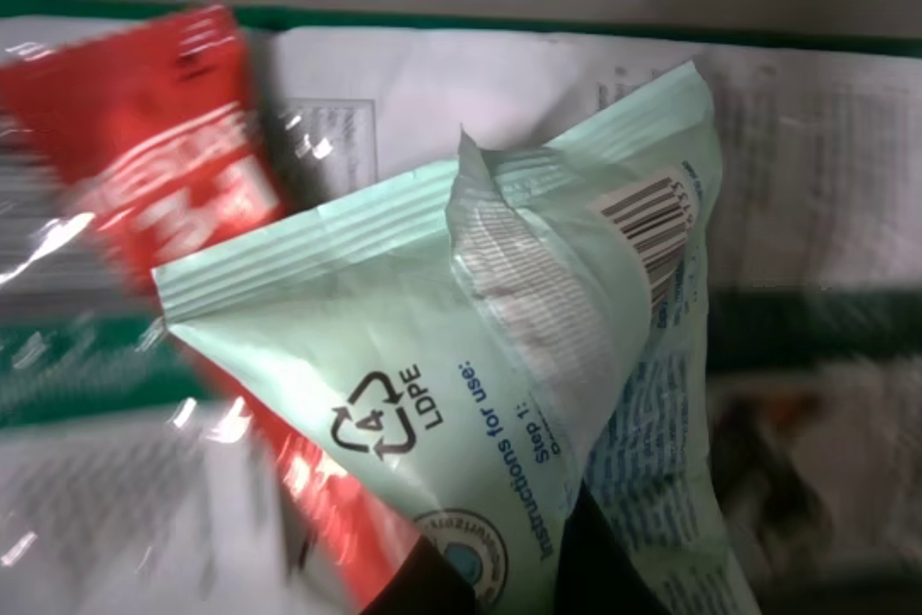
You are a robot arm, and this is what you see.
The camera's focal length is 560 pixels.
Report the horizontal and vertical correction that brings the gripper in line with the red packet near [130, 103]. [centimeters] Jog 6.2 centimetres left and 6.3 centimetres up.
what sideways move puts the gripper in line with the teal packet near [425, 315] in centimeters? Estimate: 1.2 centimetres left.
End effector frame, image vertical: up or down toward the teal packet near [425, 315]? The answer is up.
